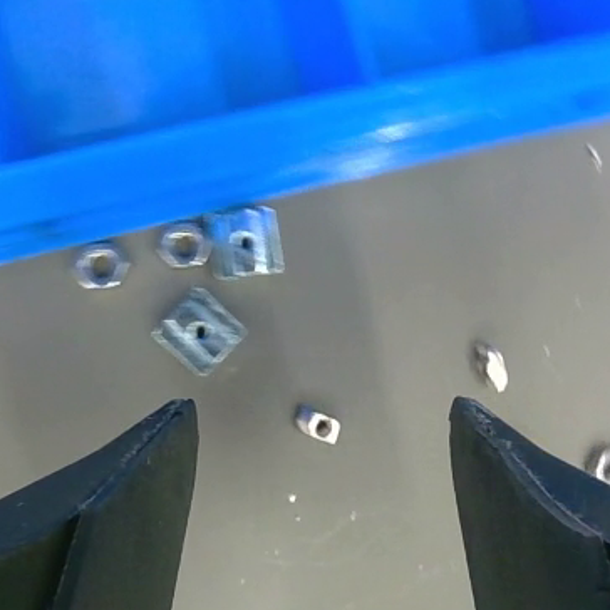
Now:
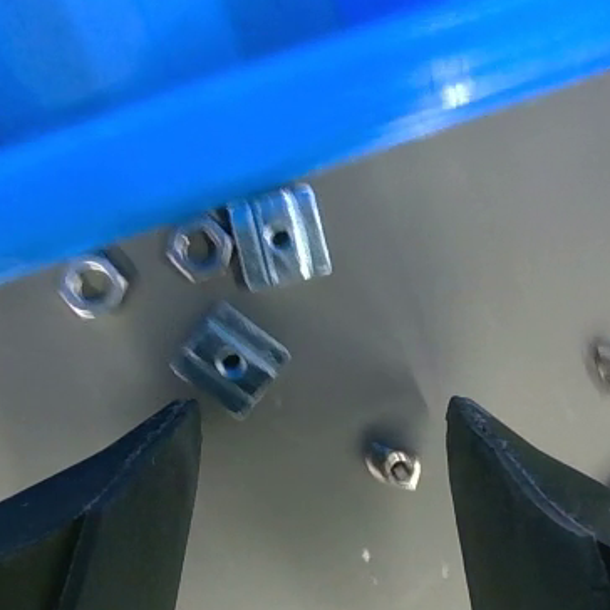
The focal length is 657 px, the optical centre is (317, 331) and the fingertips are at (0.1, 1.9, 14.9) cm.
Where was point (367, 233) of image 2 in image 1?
[311, 246]
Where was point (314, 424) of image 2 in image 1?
[259, 386]
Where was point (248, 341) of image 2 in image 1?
[215, 317]
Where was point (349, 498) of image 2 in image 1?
[280, 449]
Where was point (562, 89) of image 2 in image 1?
[457, 156]
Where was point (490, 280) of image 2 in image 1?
[400, 289]
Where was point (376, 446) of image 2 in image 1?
[304, 407]
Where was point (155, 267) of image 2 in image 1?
[148, 256]
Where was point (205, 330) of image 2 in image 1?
[183, 307]
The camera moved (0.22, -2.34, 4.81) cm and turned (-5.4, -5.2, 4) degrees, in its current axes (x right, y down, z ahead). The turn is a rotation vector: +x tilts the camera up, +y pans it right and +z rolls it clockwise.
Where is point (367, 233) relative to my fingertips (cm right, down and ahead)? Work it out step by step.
Same point in image 1: (311, 246)
Lens distortion: small
Without the rotation = (311, 246) rotated by (5.4, 5.2, -4) degrees = (363, 180)
Parallax in y = 180 - 233 = -53 px
Pixels from centre = 180 - 331 = -151 px
Depth = (focal length * move down - pixels from centre * move ahead) / parallax = (657 * (-2.34) - (-151) * 4.81) / (-53) = (-1537.38 - (-726.31)) / (-53) = -811.07 / (-53) = 15.3 cm
Right of the camera = (x - centre x) * depth / focal length = (367 - 317) * 15.3 / 657 = 1.2 cm
Down from the camera = (y - centre y) * depth / focal length = (233 - 331) * 15.3 / 657 = -2.3 cm
Offset = (right, down, depth) - fingertips = (1.2, -2.3, 15.3) - (0.1, 1.9, 14.9) = (1.1, -4.2, 0.4) cm
Would the fingertips close on that exact spot? no
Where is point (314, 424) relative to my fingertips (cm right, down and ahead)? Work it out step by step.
Same point in image 1: (259, 386)
Lens distortion: small
Without the rotation = (259, 386) rotated by (5.4, 5.2, -4) degrees = (321, 326)
Parallax in y = 326 - 424 = -98 px
Pixels from centre = 326 - 331 = -5 px
Depth = (focal length * move down - pixels from centre * move ahead) / parallax = (657 * (-2.34) - (-5) * 4.81) / (-98) = (-1537.38 - (-24.05)) / (-98) = -1513.33 / (-98) = 15.4 cm
Right of the camera = (x - centre x) * depth / focal length = (314 - 317) * 15.4 / 657 = -0.1 cm
Down from the camera = (y - centre y) * depth / focal length = (424 - 331) * 15.4 / 657 = 2.2 cm
Offset = (right, down, depth) - fingertips = (-0.1, 2.2, 15.4) - (0.1, 1.9, 14.9) = (-0.2, 0.3, 0.5) cm
Would the fingertips close on that exact spot? yes
